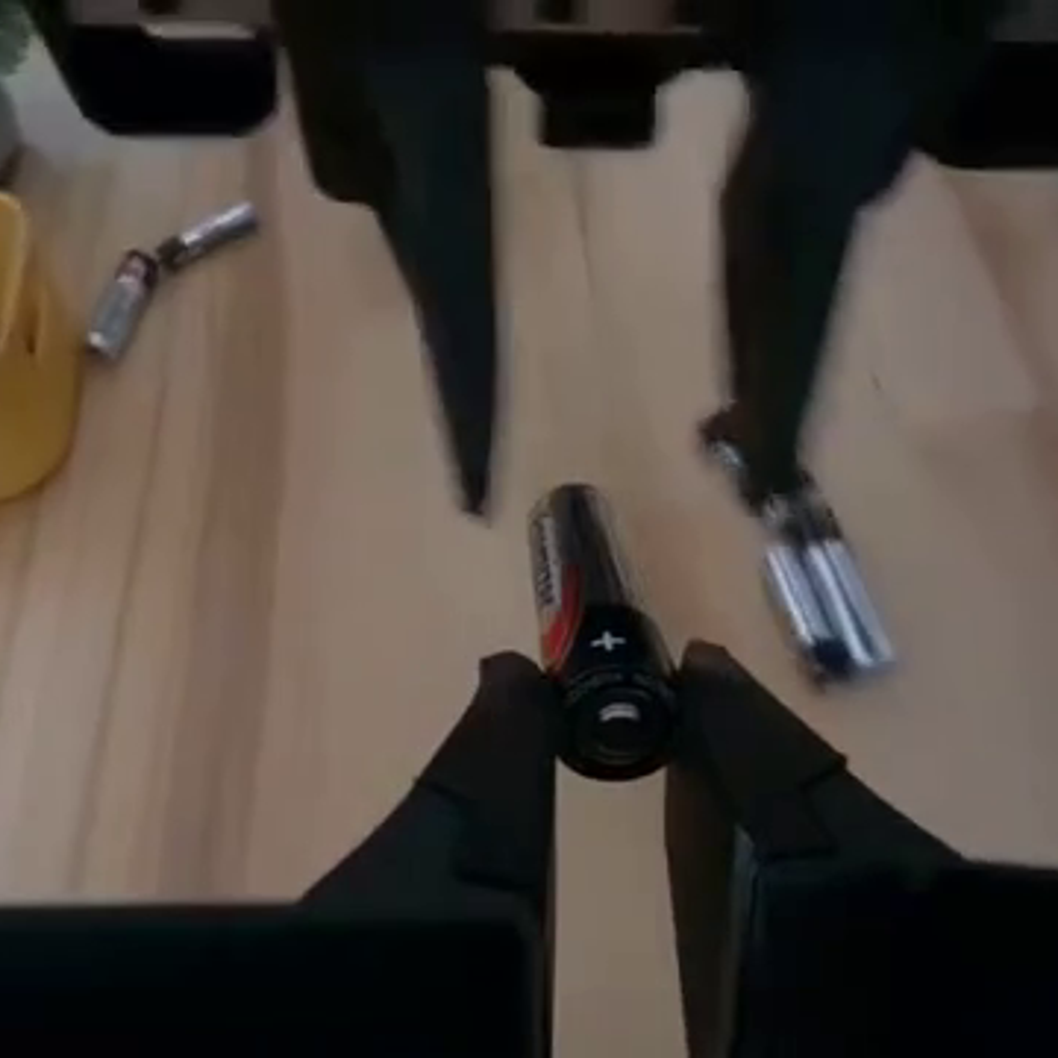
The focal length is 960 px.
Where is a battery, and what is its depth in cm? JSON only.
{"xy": [601, 645], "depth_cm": 10.0}
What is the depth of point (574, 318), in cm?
33.9
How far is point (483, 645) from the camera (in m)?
0.28
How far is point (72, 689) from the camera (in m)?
0.29
